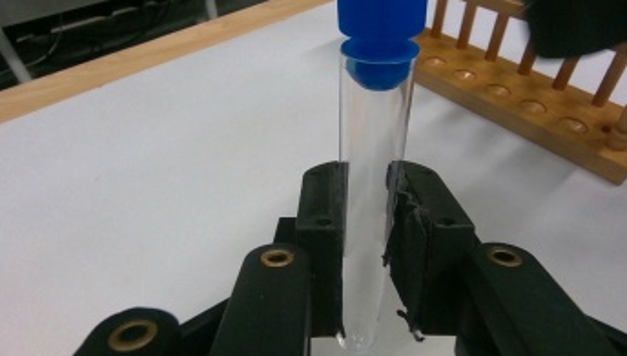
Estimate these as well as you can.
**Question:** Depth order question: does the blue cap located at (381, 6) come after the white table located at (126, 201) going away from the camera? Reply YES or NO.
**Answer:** NO

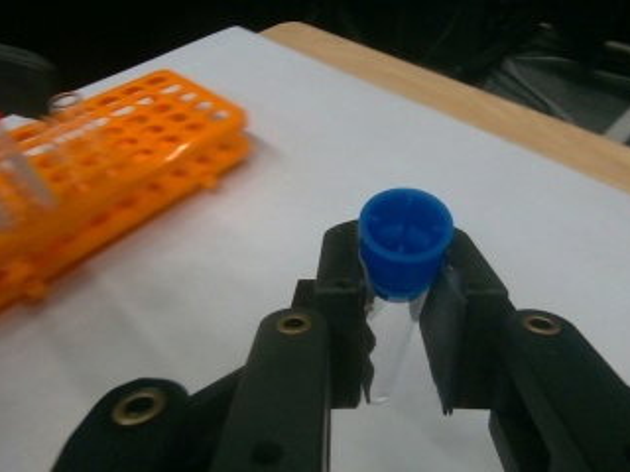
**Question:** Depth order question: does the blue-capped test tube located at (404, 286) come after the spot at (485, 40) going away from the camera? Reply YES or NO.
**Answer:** NO

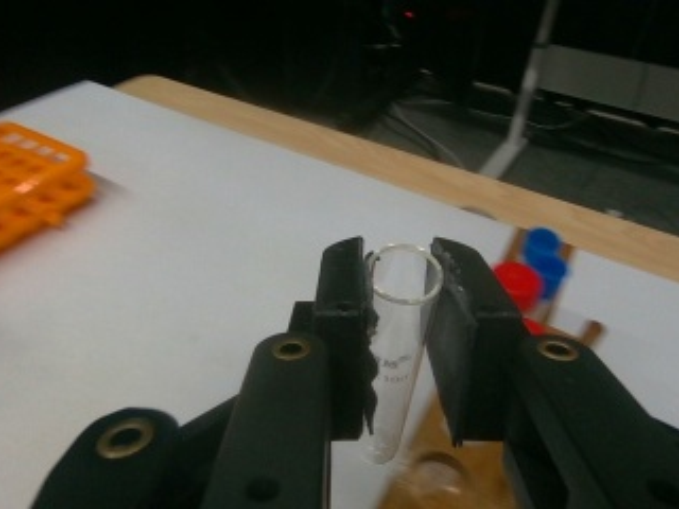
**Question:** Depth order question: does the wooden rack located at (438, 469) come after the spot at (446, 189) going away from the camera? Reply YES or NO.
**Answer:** NO

